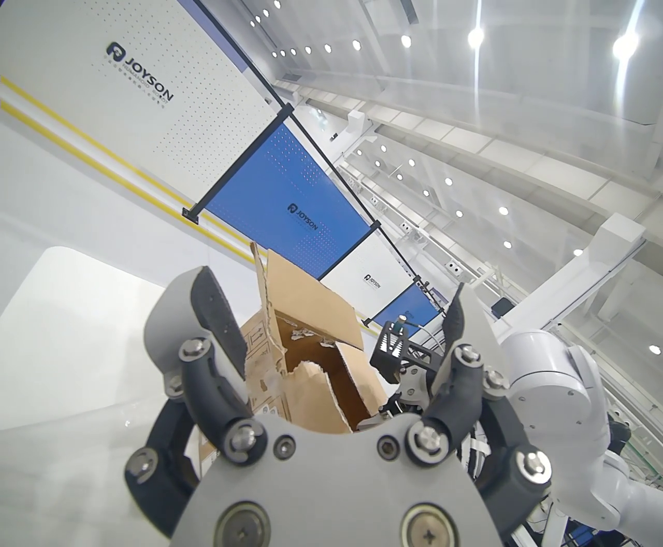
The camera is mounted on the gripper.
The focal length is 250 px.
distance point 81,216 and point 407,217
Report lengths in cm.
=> ~744 centimeters
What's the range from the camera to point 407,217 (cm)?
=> ~760 centimeters
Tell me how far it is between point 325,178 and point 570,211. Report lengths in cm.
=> ~530 centimeters
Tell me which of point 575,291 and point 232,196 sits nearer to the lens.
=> point 232,196
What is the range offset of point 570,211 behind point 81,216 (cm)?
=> ~346 centimeters
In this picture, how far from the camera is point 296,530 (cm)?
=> ~5 centimeters
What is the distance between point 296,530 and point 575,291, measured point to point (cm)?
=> ~569 centimeters
